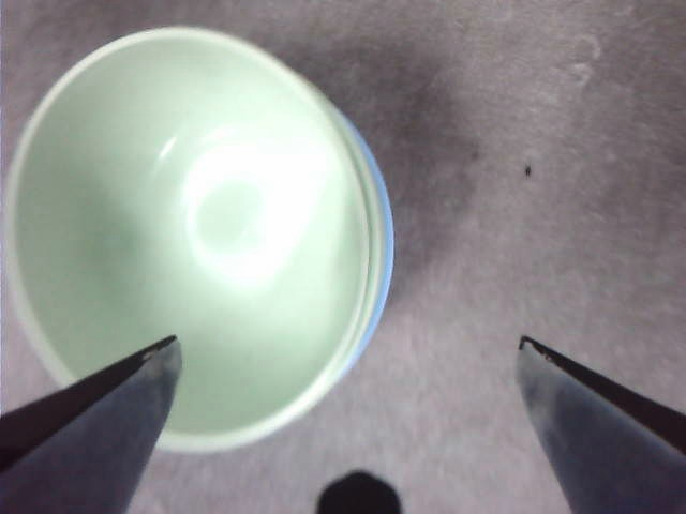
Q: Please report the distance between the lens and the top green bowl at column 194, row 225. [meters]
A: 0.235 meters or so.
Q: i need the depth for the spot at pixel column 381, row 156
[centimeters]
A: Depth: 23.3 centimeters.
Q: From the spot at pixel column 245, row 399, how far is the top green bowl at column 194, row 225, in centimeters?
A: Around 9.4 centimeters, point to point.
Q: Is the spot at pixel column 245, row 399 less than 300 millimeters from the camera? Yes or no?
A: yes
